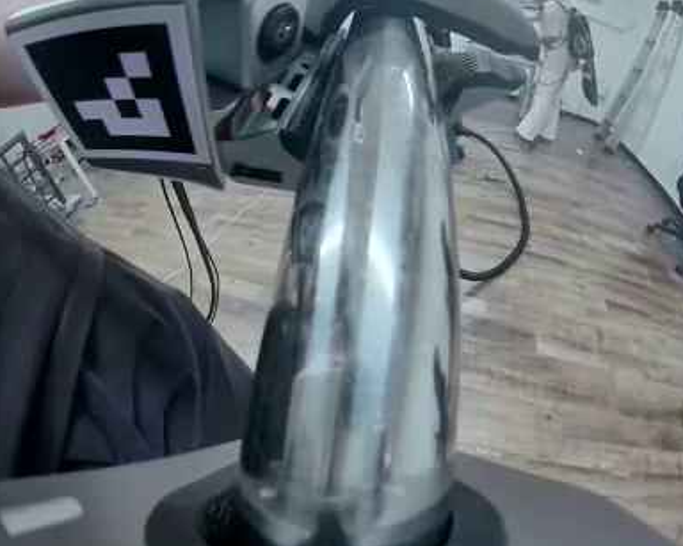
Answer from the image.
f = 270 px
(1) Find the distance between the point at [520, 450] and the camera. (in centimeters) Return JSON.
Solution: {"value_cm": 67}
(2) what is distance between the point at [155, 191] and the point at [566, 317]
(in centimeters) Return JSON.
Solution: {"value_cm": 288}
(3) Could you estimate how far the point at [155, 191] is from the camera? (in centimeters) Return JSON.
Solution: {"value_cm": 199}
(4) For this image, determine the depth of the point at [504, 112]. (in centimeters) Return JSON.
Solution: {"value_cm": 281}
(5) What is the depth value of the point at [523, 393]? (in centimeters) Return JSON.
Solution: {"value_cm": 79}
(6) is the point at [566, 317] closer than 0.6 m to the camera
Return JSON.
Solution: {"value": false}
